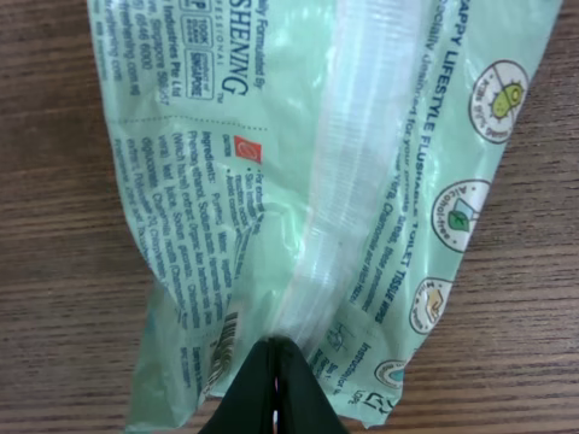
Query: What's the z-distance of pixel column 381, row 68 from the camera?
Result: 0.089 m
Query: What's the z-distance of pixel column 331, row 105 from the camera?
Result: 0.091 m
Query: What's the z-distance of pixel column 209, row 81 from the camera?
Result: 0.090 m
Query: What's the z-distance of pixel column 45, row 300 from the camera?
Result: 0.115 m
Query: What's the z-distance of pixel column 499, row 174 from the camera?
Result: 0.101 m
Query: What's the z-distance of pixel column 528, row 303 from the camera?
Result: 0.112 m
